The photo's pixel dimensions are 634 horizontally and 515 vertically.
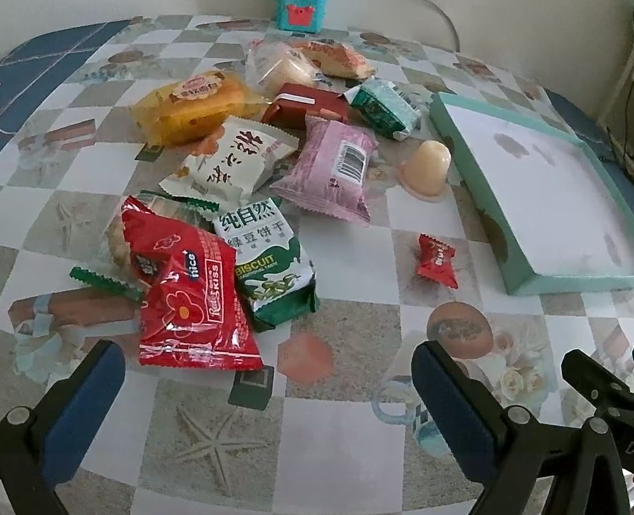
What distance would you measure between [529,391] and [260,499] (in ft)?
0.596

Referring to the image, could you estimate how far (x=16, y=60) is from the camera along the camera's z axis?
342mm

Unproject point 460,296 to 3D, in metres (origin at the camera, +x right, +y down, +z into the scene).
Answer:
(0.100, 0.027, 0.218)

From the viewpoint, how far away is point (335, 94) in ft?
0.949

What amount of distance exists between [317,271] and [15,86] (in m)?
0.506

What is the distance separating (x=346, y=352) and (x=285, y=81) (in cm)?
24.5

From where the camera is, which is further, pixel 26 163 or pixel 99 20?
pixel 99 20

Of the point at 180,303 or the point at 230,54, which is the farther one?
the point at 230,54

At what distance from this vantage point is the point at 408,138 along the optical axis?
0.312 m

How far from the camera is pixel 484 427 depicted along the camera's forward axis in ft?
0.225

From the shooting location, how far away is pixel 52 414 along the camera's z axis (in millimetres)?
55

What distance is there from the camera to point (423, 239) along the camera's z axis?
0.754 ft

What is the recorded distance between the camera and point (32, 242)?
0.178m

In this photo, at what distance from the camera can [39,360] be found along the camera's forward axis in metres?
0.140

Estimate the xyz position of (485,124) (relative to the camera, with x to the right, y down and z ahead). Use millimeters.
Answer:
(212, -157, 354)

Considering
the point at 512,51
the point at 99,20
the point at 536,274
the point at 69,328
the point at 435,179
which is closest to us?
the point at 69,328

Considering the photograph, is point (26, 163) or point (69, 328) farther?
point (26, 163)

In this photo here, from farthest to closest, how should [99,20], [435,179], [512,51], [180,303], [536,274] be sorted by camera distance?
[512,51], [99,20], [435,179], [536,274], [180,303]

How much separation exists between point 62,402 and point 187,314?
6.6 cm

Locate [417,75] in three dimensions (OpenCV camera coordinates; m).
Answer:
(0.149, -0.251, 0.411)

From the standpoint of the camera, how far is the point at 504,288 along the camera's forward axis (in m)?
0.230

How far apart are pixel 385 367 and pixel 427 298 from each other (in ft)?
0.189

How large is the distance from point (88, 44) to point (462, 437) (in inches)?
24.83
